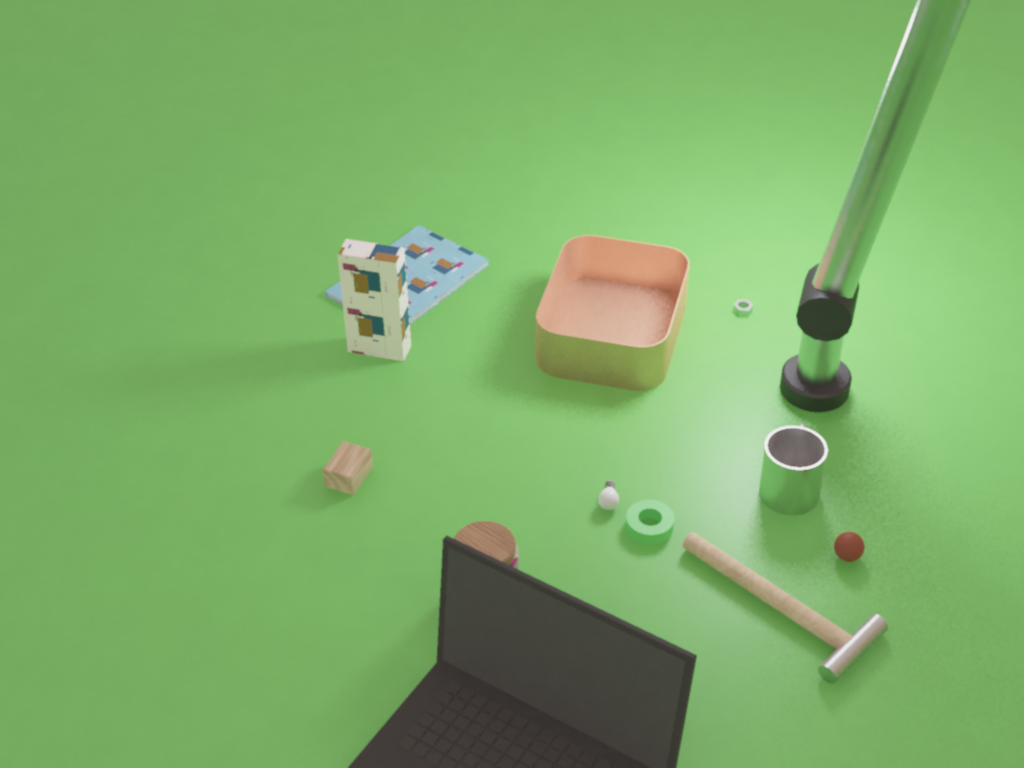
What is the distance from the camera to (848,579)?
207.8 cm

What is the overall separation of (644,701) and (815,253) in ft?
3.380

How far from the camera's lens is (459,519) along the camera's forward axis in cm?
216.5

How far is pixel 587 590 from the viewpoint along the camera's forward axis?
81.48 inches

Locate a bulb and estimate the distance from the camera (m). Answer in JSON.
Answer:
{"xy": [609, 496], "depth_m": 2.156}

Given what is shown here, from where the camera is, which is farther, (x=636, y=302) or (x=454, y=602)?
(x=636, y=302)

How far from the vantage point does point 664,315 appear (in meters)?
2.473

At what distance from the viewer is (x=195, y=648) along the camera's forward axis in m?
2.007

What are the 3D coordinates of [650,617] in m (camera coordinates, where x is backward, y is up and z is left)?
(-2.035, -0.296, -0.175)

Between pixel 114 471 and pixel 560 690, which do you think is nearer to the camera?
pixel 560 690

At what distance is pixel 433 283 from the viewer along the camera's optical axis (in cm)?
252.7

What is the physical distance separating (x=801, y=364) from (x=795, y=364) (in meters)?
0.040

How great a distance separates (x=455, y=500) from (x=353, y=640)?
27.0 centimetres

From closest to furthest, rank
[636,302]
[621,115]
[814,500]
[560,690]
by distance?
[560,690]
[814,500]
[636,302]
[621,115]

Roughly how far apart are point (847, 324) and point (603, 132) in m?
0.809

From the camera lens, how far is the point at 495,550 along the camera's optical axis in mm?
1978

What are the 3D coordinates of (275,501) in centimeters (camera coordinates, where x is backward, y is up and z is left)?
(-219.3, -16.0, 32.3)

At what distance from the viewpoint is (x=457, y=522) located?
2.161 metres
